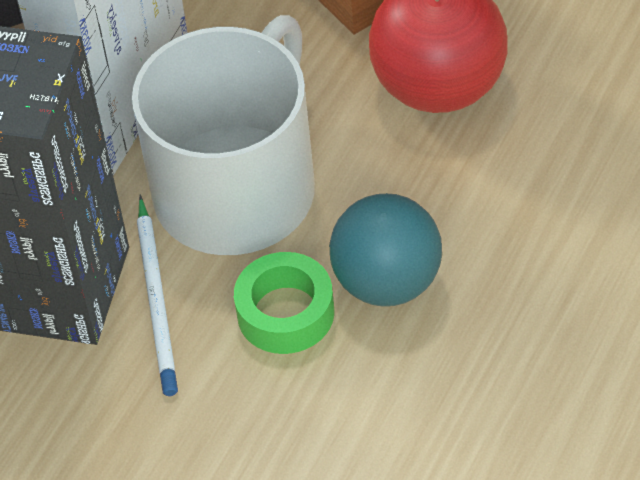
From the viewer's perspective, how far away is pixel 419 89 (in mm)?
1108

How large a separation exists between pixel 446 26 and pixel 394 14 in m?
0.030

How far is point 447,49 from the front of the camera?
3.595 ft

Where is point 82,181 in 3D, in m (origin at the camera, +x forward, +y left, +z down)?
(1.006, 0.113, -0.028)

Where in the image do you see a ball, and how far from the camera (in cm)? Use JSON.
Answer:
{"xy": [385, 249], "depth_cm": 103.1}

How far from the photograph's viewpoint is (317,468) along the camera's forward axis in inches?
40.10

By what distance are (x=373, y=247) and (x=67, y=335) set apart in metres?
0.164

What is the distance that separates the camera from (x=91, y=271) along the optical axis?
1.041 m

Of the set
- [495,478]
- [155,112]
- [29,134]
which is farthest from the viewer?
[155,112]

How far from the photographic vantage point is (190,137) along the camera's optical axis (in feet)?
3.743

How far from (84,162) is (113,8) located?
10.5 cm

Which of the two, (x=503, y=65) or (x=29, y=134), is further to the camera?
(x=503, y=65)

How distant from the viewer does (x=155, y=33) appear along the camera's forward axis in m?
1.132

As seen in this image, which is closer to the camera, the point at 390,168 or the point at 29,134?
the point at 29,134

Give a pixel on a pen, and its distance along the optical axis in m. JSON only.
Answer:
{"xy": [156, 302], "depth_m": 1.074}

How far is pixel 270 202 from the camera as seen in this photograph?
1.074m

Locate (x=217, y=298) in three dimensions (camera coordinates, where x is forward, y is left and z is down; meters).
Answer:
(1.083, 0.053, 0.030)

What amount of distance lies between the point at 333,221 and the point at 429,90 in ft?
0.279

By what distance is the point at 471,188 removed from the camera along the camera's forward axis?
1.115 m
